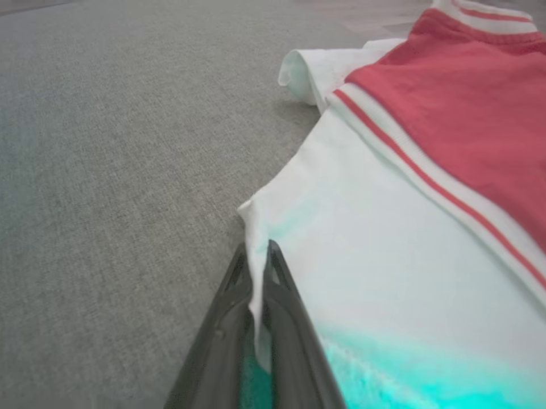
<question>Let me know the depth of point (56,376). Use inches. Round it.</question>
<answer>3 in, roughly.</answer>
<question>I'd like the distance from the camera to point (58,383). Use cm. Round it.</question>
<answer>Roughly 7 cm.</answer>
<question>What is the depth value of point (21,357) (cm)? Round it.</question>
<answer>Depth: 8 cm.</answer>
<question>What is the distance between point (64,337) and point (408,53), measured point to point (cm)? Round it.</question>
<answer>That's roughly 21 cm.</answer>
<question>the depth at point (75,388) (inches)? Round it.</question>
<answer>Its depth is about 3 in.</answer>
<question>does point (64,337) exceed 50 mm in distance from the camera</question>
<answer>yes</answer>
